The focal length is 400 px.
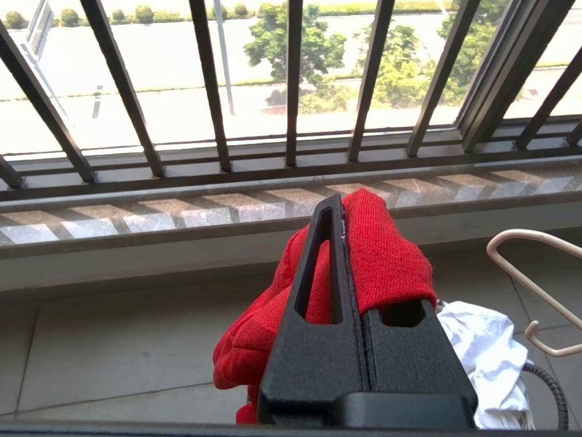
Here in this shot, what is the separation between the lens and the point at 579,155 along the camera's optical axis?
887mm

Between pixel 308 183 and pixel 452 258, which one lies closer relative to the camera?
pixel 308 183

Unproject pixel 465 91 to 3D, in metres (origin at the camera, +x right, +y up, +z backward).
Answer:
(0.372, 0.269, -0.819)

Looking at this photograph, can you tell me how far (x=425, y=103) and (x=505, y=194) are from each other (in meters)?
0.31

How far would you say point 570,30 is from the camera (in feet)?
2.24

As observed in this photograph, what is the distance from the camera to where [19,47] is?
0.58 metres

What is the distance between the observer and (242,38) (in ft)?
2.02

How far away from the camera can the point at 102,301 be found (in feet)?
3.28

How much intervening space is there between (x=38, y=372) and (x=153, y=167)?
56.1 cm

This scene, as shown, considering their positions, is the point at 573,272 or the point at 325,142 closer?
the point at 325,142

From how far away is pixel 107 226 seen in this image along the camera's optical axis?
790mm

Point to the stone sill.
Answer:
[105,219]

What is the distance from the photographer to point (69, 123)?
710 millimetres

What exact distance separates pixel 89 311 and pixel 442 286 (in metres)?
0.91

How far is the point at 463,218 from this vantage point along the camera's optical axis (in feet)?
3.02

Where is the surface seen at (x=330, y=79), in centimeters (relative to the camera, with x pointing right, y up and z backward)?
(7.2, 24.9, -70.4)

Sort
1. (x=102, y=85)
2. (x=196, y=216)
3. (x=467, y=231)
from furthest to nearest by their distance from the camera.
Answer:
(x=467, y=231)
(x=196, y=216)
(x=102, y=85)

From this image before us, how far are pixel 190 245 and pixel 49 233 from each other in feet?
0.86
